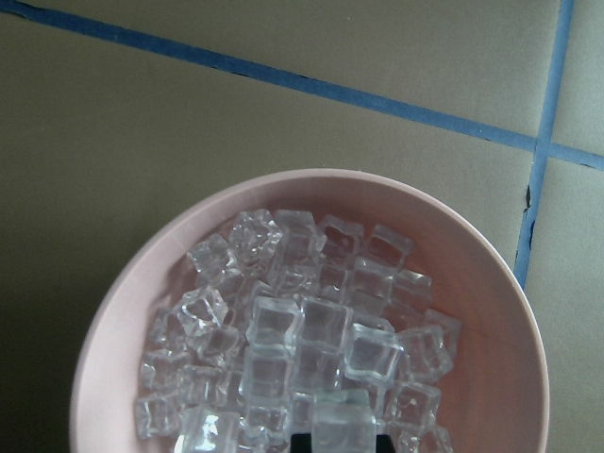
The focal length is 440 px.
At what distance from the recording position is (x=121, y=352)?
19.8cm

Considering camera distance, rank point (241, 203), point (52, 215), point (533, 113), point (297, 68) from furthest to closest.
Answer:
1. point (533, 113)
2. point (297, 68)
3. point (52, 215)
4. point (241, 203)

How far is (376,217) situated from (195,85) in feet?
0.46

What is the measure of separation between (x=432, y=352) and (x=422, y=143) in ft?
0.45

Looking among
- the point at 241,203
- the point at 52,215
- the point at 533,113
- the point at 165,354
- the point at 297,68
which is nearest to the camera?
the point at 241,203

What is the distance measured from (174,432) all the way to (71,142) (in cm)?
17.5

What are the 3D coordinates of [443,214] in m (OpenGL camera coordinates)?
(0.062, 0.005, -0.193)

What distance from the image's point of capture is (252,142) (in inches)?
10.84

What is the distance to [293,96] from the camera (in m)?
0.28

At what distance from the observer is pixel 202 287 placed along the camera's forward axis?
22.2cm

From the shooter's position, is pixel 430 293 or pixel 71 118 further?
pixel 71 118

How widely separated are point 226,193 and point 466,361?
0.16 meters

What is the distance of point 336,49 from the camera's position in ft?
0.93

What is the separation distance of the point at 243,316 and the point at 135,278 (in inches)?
2.41

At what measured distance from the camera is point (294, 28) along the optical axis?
11.05 inches

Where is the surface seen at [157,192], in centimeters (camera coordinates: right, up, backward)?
(-8.9, 2.0, -26.7)

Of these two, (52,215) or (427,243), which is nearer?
(427,243)

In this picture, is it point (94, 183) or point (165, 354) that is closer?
point (165, 354)

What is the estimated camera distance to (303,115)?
0.920ft

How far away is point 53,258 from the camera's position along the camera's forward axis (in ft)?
0.84

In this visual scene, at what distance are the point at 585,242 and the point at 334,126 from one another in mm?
197

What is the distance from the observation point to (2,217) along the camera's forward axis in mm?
254

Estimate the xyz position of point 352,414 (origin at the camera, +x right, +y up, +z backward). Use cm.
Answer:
(1.8, -6.9, -15.9)
